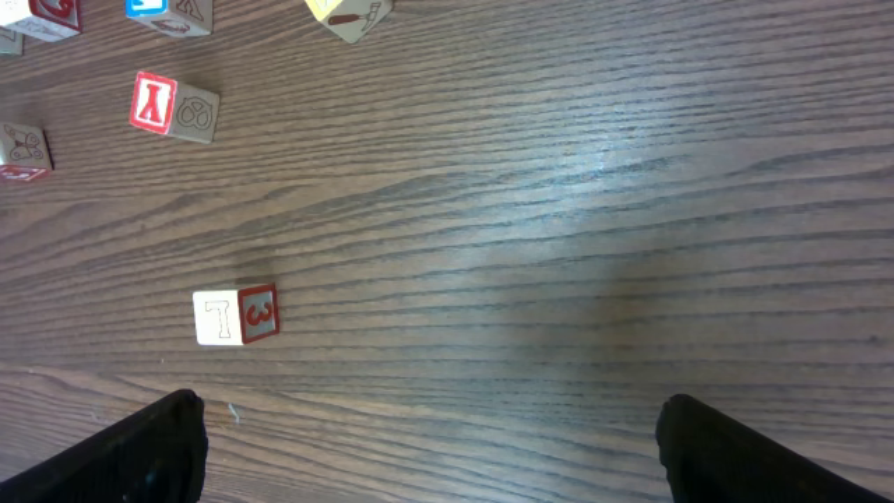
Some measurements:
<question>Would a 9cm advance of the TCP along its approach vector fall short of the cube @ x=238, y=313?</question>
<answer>Yes.</answer>
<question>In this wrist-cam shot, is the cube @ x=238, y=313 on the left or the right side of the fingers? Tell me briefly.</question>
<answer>Going by the photo, left.</answer>
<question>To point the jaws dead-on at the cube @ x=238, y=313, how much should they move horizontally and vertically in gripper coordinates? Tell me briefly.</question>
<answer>The gripper should go 10.7cm left and 5.6cm down.</answer>
